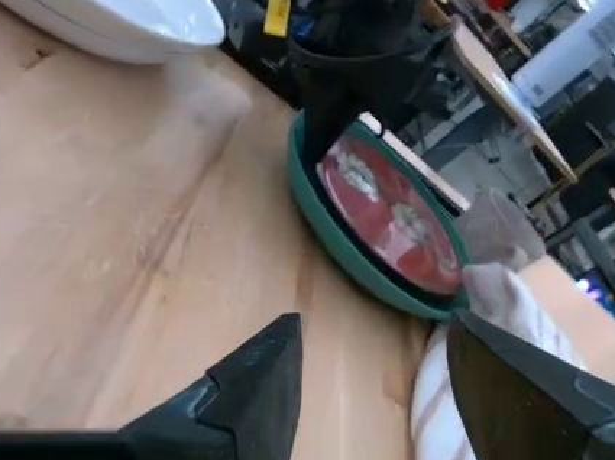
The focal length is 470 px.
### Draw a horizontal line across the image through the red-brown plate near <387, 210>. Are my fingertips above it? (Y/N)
N

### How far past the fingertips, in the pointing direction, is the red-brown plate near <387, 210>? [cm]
34.3

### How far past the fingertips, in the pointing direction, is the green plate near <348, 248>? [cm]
24.6

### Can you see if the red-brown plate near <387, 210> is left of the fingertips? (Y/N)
N

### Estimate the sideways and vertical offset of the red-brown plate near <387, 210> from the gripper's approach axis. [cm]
right: 5.0, down: 5.9

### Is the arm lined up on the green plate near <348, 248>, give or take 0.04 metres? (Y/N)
N

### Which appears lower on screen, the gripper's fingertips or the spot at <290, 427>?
the spot at <290, 427>

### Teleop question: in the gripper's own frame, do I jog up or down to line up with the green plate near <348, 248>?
down

